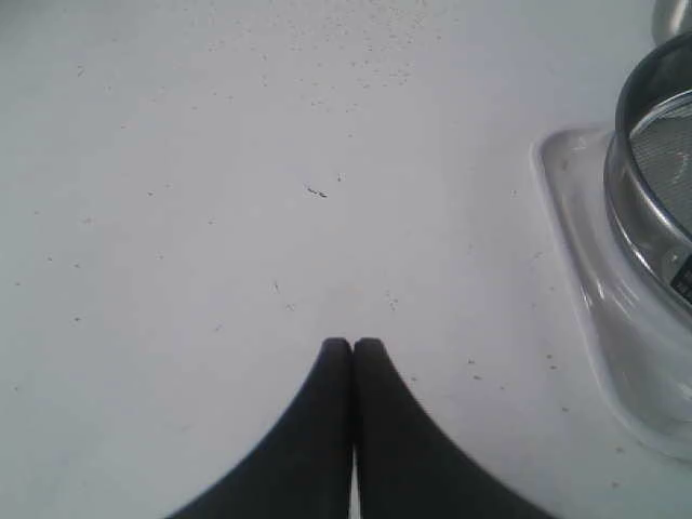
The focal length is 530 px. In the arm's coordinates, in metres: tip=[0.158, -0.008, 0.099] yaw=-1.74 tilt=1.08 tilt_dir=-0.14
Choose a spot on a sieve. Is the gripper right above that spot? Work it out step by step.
Sieve: pixel (654, 218)
Going straight down, the gripper lands at: (362, 509)
Error right in the image ~ 0.119 m
Error up in the image ~ 0.090 m
Image right, in the arm's axes = (cos(yaw), sin(yaw)) = (cos(-1.74), sin(-1.74)) = (-0.168, -0.986)
Image up, in the arm's axes = (-sin(yaw), cos(yaw)) = (0.986, -0.168)
Move = error right * image right + error up * image up = 0.119 * (-0.168, -0.986) + 0.090 * (0.986, -0.168) = (0.069, -0.132) m
Goal = tip + move = (0.158, -0.008) + (0.069, -0.132) = (0.227, -0.140) m
Distance to move = sqrt(0.069**2 + (-0.132)**2) = 0.149 m
Lined up (within 0.02 m)? 0.149 >= 0.02, so no
